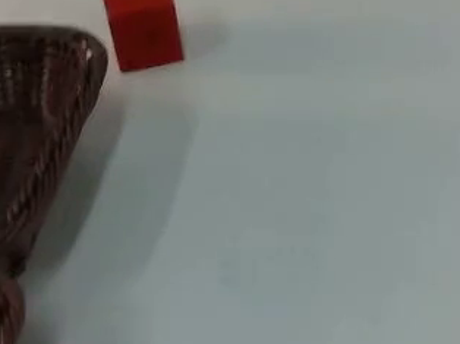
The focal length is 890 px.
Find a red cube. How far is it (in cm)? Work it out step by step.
Position in the image: (142, 19)
Opposite edges: (108, 27), (177, 12)
Apparent span = √((177 - 108)² + (27 - 12)²) = 71 px
True span ≈ 4.9 cm
Depth = focal length · true span / apparent span = 890 · 4.9 / 71 = 61.4 cm
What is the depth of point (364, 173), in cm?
57.1
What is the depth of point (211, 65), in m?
0.660
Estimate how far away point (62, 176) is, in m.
0.503
